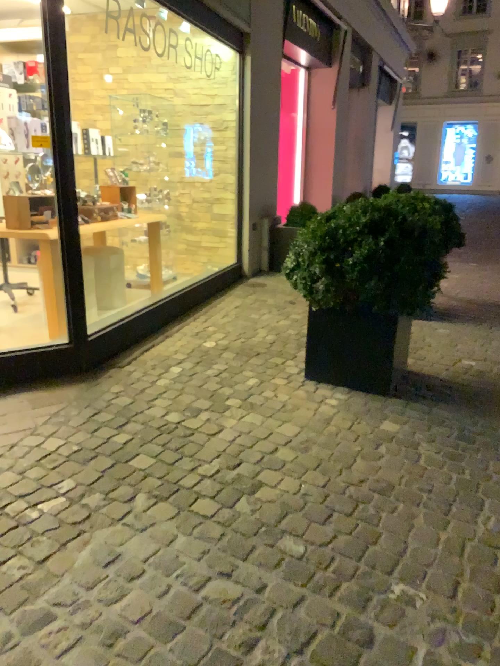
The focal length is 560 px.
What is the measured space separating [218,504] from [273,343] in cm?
190

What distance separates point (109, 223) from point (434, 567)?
3.43 m

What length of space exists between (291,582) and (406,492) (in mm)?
697

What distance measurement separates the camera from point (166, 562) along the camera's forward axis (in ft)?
5.69

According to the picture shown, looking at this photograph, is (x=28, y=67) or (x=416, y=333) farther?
(x=28, y=67)

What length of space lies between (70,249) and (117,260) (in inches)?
65.7

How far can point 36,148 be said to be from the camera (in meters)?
4.10

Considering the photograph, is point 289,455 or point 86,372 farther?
point 86,372

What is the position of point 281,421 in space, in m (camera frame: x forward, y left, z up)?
(2.69, -0.16, -0.46)

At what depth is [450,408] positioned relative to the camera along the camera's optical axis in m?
2.89

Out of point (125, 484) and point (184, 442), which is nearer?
point (125, 484)

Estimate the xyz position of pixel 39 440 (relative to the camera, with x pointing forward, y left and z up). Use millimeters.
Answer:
(2455, 926, -504)

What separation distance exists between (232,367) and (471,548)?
1.80 meters

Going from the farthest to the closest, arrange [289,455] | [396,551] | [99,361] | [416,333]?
1. [416,333]
2. [99,361]
3. [289,455]
4. [396,551]

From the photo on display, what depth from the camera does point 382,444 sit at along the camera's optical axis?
98.8 inches

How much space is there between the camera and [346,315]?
2.99m

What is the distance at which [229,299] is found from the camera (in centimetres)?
495

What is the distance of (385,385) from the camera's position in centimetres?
298

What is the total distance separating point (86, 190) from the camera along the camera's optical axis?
15.5ft

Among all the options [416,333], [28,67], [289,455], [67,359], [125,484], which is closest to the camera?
[125,484]

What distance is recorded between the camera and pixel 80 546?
1.78 meters

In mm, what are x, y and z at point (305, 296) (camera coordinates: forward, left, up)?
(3037, -304, 159)

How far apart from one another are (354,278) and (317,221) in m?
0.48
